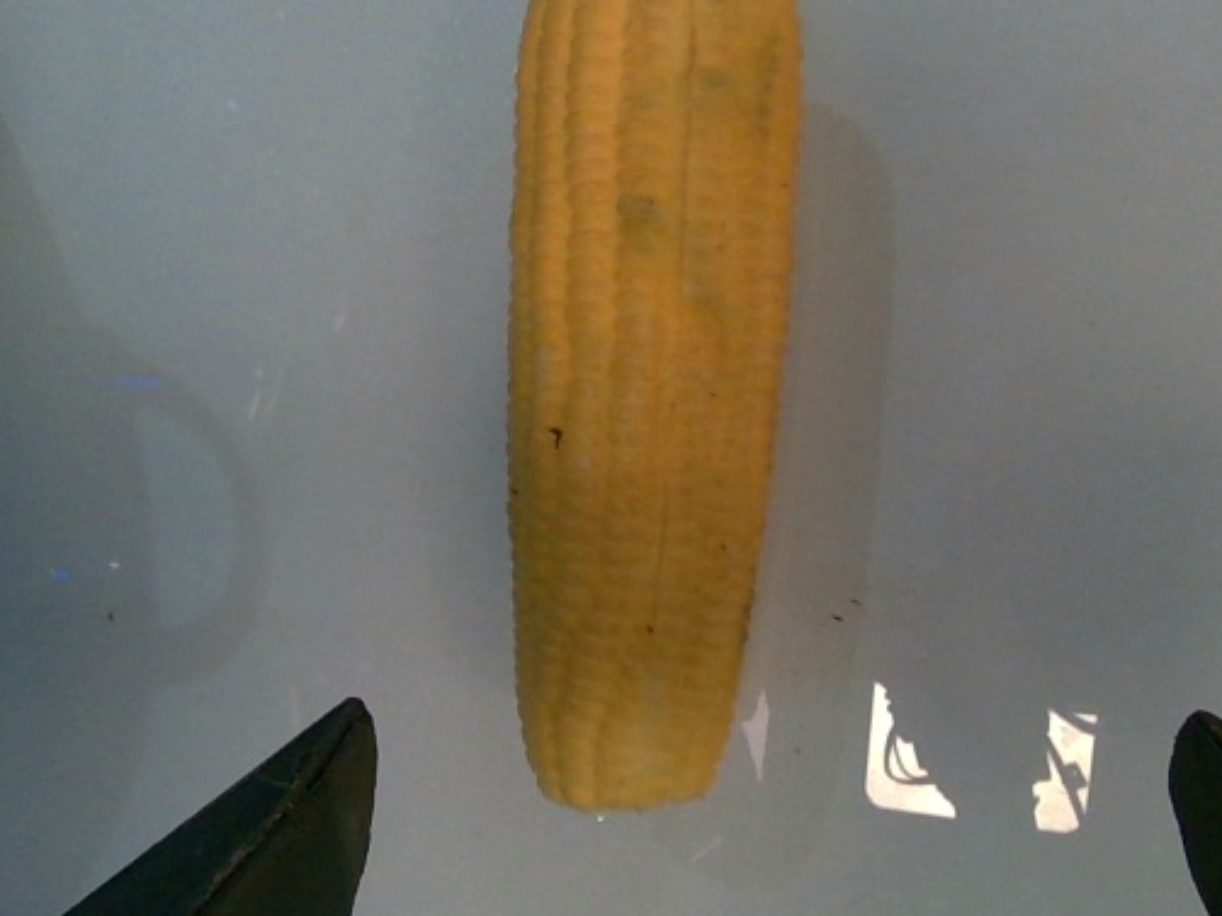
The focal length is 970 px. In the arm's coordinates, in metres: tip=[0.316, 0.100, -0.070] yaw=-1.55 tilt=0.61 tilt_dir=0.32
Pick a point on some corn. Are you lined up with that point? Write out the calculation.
Corn: pixel (647, 368)
Spot straight below the gripper: (826, 662)
Error right in the picture: about -0.025 m
Error up in the picture: about 0.050 m
Picture right, in the arm's axes = (cos(yaw), sin(yaw)) = (cos(-1.55), sin(-1.55)) = (0.021, -1.000)
Picture up, in the arm's axes = (-sin(yaw), cos(yaw)) = (1.000, 0.021)
Move = error right * picture right + error up * picture up = -0.025 * (0.021, -1.000) + 0.050 * (1.000, 0.021) = (0.049, 0.026) m
Target = tip + move = (0.316, 0.100) + (0.049, 0.026) = (0.365, 0.126) m
Length of the move = sqrt(0.049^2 + 0.026^2) = 0.055 m
Lined up (within 0.02 m)? 0.055 >= 0.02, so no
